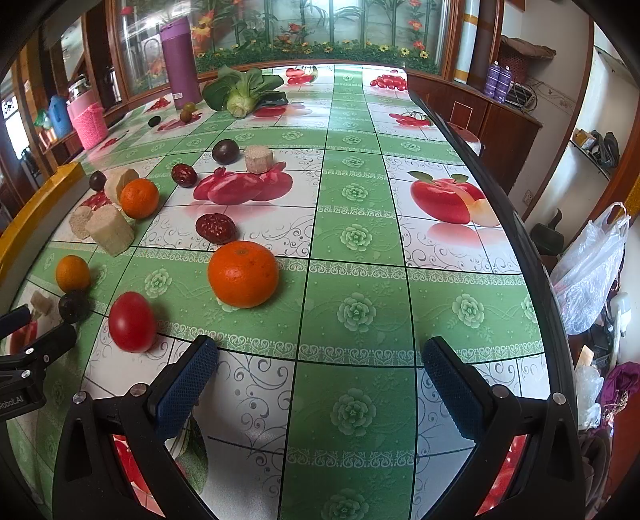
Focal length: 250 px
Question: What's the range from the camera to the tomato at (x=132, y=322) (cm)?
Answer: 9.2cm.

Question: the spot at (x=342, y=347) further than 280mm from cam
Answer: Nope.

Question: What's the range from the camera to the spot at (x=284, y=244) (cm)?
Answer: 15.2cm.

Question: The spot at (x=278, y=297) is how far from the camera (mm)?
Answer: 130mm.

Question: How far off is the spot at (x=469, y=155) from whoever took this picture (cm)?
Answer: 22.8cm.

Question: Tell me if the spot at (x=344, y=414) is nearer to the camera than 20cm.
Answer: Yep.

